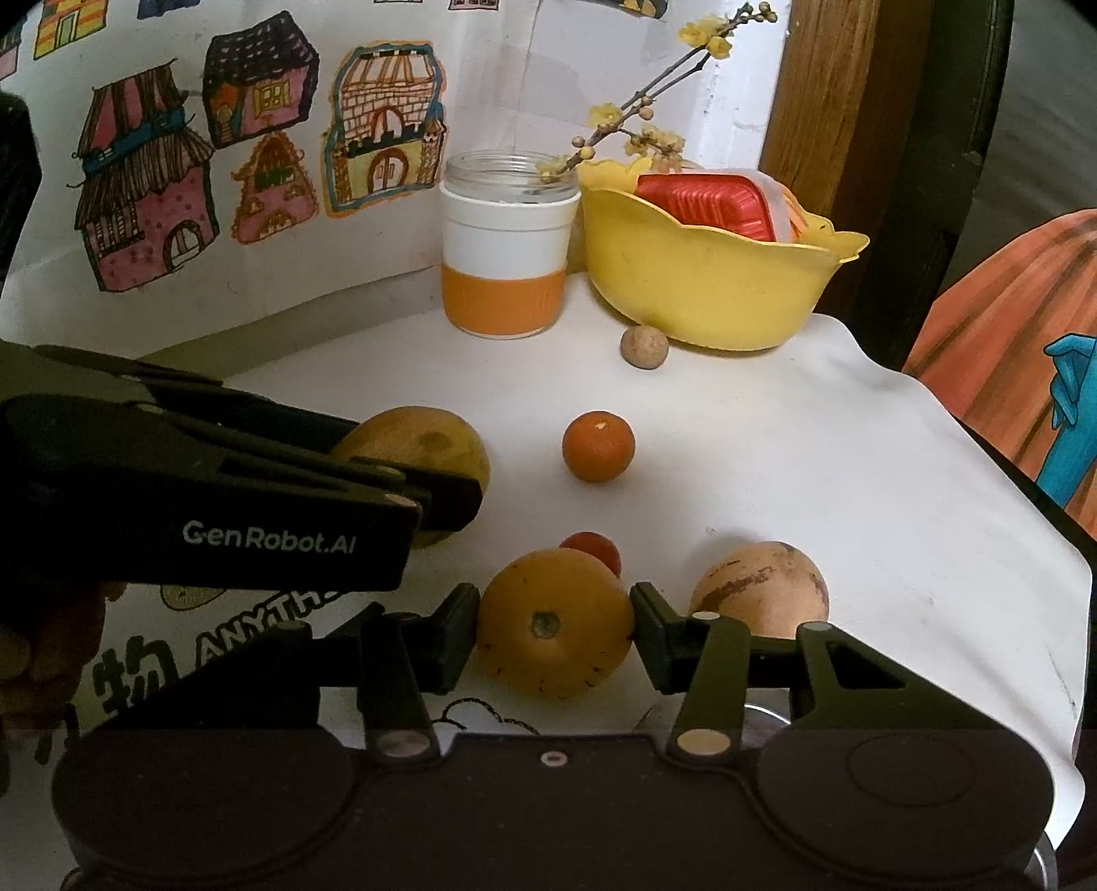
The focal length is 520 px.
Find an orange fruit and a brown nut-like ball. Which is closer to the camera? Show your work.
Orange fruit: pixel (600, 443), depth ≈ 22.2 cm
Brown nut-like ball: pixel (645, 347), depth ≈ 29.5 cm
Compare the depths: 22.2 < 29.5
Closer to the camera: orange fruit
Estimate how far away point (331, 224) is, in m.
0.244
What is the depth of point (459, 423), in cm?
18.2
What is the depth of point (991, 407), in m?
0.463
